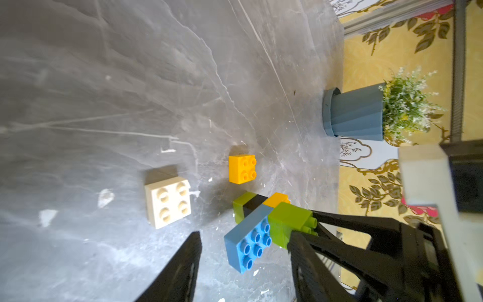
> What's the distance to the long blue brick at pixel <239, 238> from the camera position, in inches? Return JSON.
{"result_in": 6}
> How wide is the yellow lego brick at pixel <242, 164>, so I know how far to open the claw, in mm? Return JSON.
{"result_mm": 34}
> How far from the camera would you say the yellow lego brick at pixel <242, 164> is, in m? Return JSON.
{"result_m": 0.20}
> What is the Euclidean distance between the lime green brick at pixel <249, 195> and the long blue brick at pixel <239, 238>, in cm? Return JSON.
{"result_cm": 8}
